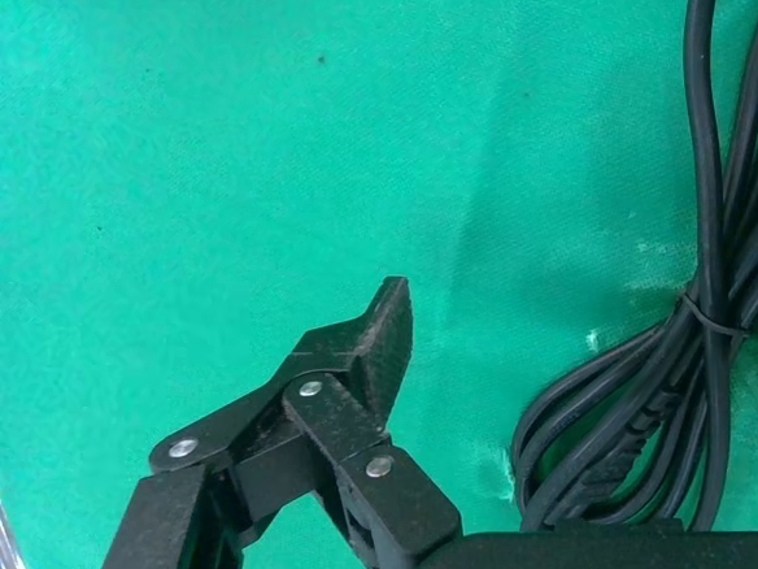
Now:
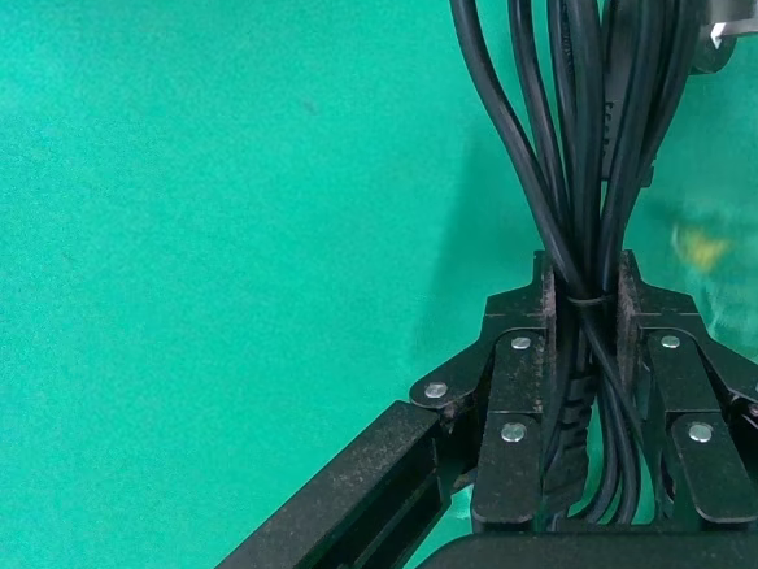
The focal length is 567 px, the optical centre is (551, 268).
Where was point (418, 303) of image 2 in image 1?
[429, 240]
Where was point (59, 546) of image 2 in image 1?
[115, 490]
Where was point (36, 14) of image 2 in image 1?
out of view
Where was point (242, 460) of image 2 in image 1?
hidden
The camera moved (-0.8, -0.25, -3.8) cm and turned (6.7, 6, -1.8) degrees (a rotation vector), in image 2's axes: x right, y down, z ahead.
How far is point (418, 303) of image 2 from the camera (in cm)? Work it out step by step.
In image 1: (429, 240)
Lens distortion: small
Corrected for the turn = (429, 240) rotated by (-6.7, -6, 1.8) degrees = (365, 302)
Parallax in x = 365 - 418 = -53 px
Pixels from centre = 365 - 551 = -186 px
Depth = (focal length * move right - pixels from centre * move ahead) / parallax = (567 * (-0.8) - (-186) * (-3.8)) / (-53) = (-453.6 - 706.8) / (-53) = -1160.4 / (-53) = 21.9 cm
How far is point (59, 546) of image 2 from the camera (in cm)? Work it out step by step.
In image 1: (115, 490)
Lens distortion: small
Corrected for the turn = (115, 490) rotated by (-6.7, -6, 1.8) degrees = (-28, 580)
Parallax in x = -28 - 59 = -87 px
Pixels from centre = -28 - 551 = -579 px
Depth = (focal length * move right - pixels from centre * move ahead) / parallax = (567 * (-0.8) - (-579) * (-3.8)) / (-87) = (-453.6 - 2200.2) / (-87) = -2653.8 / (-87) = 30.5 cm
